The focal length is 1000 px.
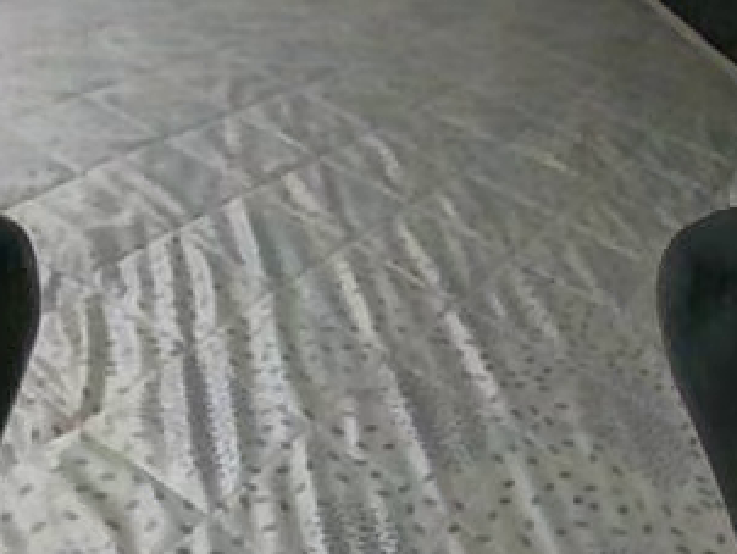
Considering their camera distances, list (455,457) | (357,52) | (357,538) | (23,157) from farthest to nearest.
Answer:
(357,52) → (23,157) → (455,457) → (357,538)

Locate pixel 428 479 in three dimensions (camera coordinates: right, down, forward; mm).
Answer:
(33, 119, 596)

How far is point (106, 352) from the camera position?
607 millimetres

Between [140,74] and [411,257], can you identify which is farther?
[140,74]

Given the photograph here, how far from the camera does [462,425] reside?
2.099ft

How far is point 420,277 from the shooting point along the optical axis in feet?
2.483

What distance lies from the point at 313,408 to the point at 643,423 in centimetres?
23.3

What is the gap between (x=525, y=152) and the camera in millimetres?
963

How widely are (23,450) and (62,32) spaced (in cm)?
51.9

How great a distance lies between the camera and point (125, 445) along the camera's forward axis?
555 millimetres

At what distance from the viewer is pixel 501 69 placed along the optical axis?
1.108 m

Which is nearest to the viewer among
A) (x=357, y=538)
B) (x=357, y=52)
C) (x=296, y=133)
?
(x=357, y=538)

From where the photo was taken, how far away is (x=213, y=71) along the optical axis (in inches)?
36.74

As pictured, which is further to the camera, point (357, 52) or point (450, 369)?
point (357, 52)

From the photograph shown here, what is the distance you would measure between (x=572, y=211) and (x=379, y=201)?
0.187m

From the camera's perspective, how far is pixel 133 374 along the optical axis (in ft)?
1.964

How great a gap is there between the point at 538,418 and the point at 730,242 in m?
0.581

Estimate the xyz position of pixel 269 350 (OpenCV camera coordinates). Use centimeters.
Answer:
(-6.6, 4.8, 64.7)

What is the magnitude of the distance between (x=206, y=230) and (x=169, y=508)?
259 millimetres

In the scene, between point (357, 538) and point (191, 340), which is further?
point (191, 340)

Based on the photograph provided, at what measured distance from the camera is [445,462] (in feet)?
2.002

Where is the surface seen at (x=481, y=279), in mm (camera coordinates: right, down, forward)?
(86, 2, 776)

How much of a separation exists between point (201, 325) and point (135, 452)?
119 mm
